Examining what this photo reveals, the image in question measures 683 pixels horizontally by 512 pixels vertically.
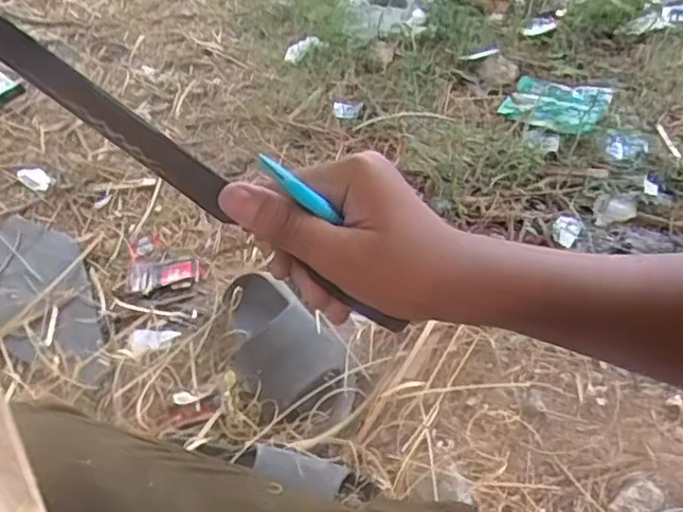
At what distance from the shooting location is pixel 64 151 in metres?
1.159

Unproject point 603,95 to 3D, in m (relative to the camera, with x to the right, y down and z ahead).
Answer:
(0.433, -0.265, 1.067)

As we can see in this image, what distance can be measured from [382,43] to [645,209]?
0.562 m

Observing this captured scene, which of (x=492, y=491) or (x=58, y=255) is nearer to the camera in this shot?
(x=492, y=491)

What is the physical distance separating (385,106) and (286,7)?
1.355 feet

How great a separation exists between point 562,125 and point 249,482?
87.3cm

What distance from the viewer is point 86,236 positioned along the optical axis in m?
1.033

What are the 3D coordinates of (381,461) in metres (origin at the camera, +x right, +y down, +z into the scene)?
(0.047, 0.240, 0.765)

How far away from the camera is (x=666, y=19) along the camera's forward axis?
1213 mm

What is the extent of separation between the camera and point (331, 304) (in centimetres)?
36.0

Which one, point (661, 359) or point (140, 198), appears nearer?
point (661, 359)

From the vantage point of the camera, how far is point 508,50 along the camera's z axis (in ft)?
3.916

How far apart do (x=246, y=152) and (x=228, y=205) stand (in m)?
0.825

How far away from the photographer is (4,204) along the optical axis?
1090 mm

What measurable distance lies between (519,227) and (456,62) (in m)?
0.396

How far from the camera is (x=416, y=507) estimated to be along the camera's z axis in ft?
1.299

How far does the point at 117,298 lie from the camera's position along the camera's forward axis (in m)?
0.961

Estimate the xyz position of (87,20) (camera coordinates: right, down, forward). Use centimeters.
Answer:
(-54.1, -50.2, 142.8)

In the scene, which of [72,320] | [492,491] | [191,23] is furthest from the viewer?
[191,23]

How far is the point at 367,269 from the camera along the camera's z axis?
0.322m

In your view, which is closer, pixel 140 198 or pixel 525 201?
pixel 525 201

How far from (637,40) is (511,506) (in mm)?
905

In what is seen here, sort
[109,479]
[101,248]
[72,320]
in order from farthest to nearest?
[101,248], [72,320], [109,479]
